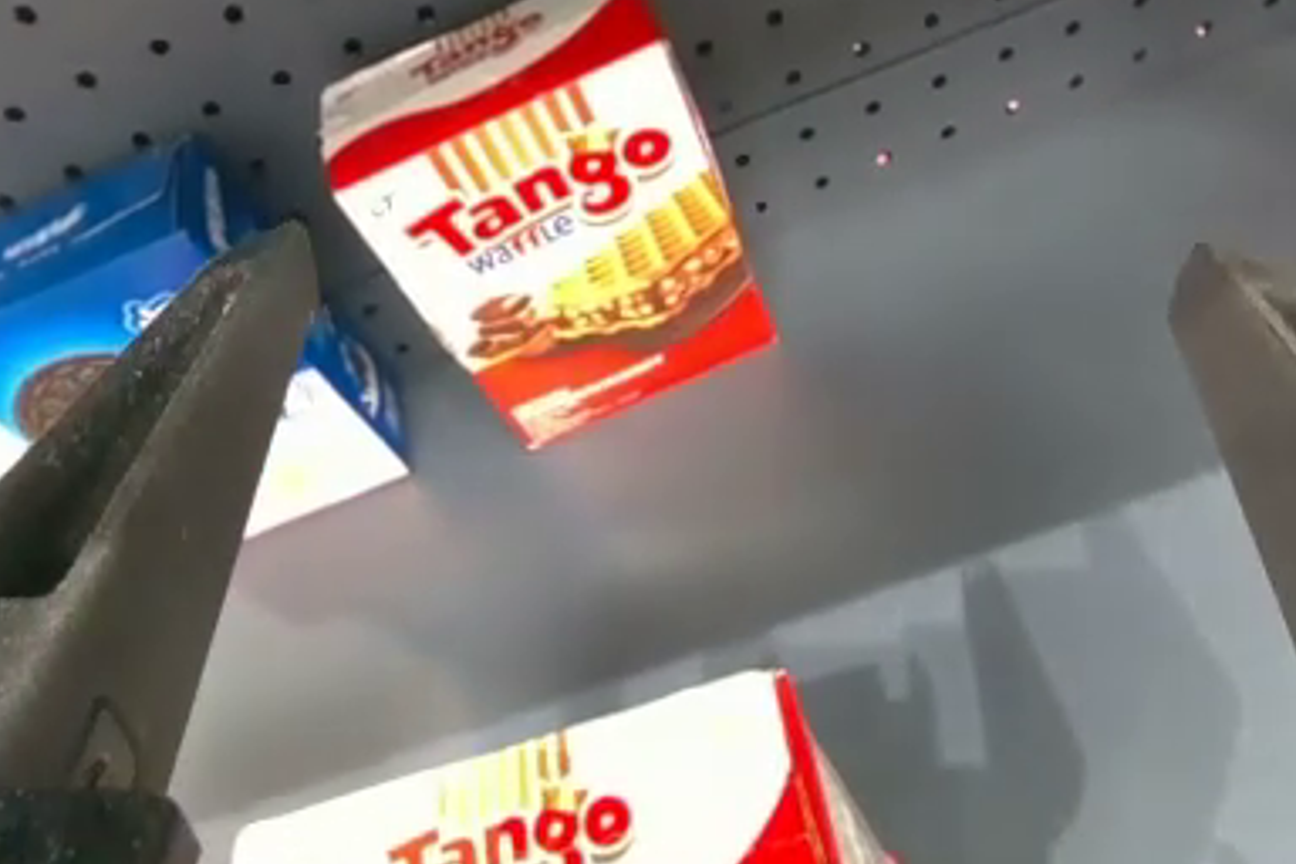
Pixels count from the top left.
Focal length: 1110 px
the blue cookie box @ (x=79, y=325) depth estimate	13.1 inches.
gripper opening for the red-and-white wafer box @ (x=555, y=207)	4.0 inches.
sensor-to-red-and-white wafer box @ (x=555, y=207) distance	13.2 inches.
